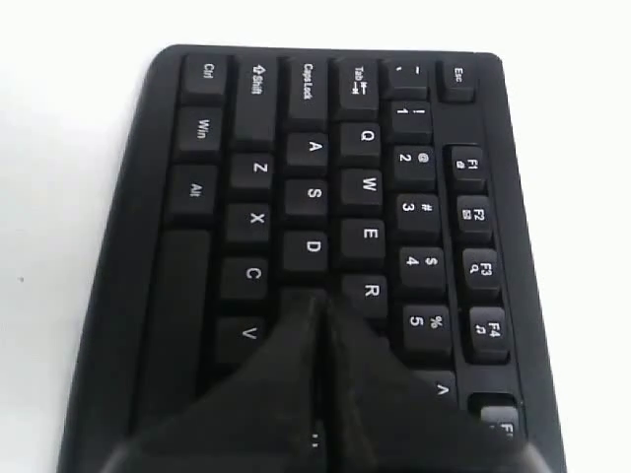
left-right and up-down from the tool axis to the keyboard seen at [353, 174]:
right 1 cm, then up 3 cm
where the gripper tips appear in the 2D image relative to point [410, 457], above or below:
above
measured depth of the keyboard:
17 cm
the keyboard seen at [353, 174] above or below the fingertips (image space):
above
